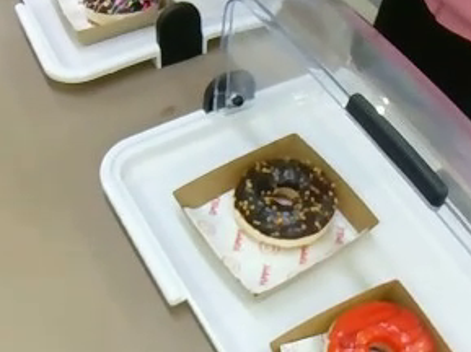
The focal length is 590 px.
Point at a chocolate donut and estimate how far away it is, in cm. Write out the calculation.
Location: (282, 196)
Opposite edges: (235, 202), (336, 202)
Apparent span = 336 - 235 = 101 px
Actual span ≈ 9.2 cm
Distance from the camera = focal length × actual span / apparent span = 590 × 9.2 / 101 = 53.7 cm
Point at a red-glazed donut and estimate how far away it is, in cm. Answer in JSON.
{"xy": [377, 330], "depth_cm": 46.2}
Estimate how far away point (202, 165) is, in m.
0.571
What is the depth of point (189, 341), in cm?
48.5
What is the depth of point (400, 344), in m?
0.456
